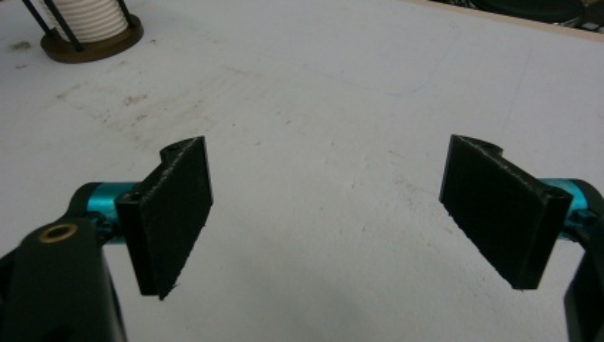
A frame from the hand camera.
How far is pixel 539,54 from where the picture was taken? Around 12.1 inches
How far is pixel 503,171 from where the picture was taken? Around 3.1 inches
How far is pixel 559,197 from where the picture was taken? Around 2.7 inches
How far is pixel 503,93 from where the picture was taken? Around 10.5 inches
How far is pixel 362,170 from where the picture was taken? Around 8.5 inches
How far is pixel 141,315 from where the picture was taken? Around 6.2 inches
What depth would a depth sensor at the camera report for pixel 244,242? Around 7.2 inches
Q: distance between pixel 244,242 and pixel 503,93? Around 9.9 inches
